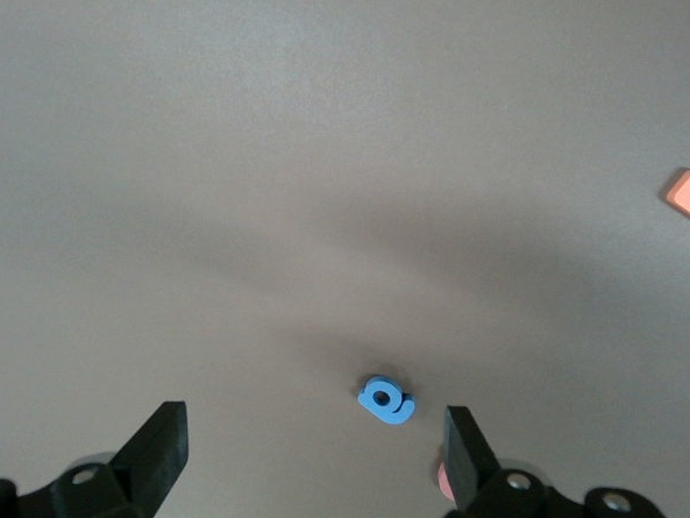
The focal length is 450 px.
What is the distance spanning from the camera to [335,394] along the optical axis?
0.295m

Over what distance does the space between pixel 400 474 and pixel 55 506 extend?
24.7 cm

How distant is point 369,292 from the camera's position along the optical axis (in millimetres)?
276

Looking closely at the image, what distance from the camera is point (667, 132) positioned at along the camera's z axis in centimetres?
23.7

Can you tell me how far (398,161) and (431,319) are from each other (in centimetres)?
9.7

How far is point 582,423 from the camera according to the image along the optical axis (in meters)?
0.279

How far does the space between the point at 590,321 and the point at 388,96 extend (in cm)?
17.6

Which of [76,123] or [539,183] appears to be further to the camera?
[76,123]

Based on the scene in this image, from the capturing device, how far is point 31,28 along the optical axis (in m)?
0.264

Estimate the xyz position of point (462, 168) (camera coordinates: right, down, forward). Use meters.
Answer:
(0.066, -0.051, 0.253)

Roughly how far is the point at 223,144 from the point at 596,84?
0.208m

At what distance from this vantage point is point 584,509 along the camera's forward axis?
99 mm

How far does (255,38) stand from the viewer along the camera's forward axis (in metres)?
0.251

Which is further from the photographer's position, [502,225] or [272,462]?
[272,462]

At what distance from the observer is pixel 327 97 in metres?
0.253

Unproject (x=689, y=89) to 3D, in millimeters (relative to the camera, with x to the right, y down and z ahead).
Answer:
(178, -88, 231)

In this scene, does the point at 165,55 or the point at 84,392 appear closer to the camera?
the point at 165,55
